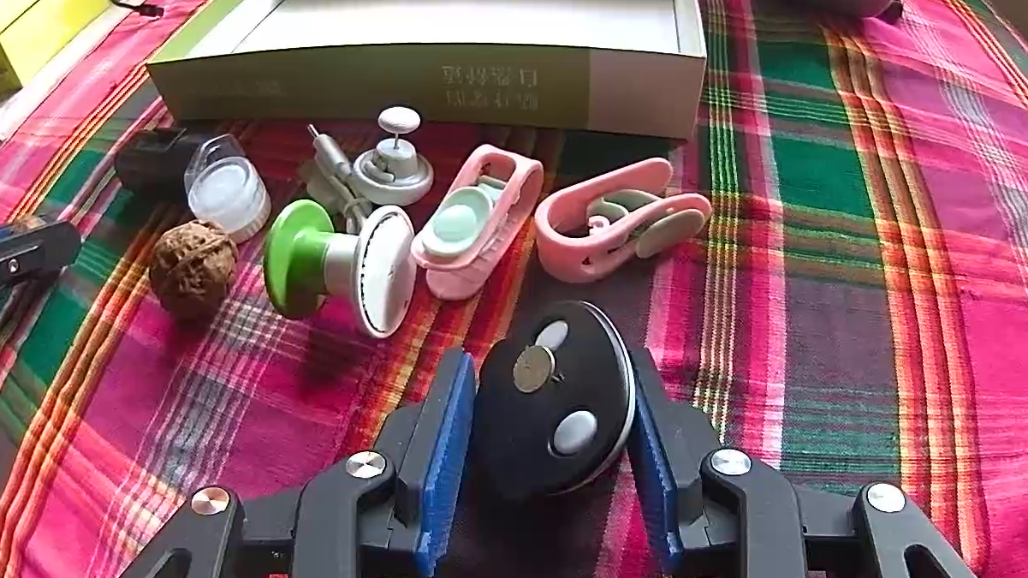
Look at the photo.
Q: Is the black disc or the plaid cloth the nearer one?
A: The black disc is closer.
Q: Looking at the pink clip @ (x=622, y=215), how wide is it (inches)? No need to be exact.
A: Somewhere near 1 inch.
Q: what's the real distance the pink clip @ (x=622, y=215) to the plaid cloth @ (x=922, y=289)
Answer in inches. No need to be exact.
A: ~4 inches
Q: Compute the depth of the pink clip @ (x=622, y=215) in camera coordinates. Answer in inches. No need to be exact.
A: 6 inches.
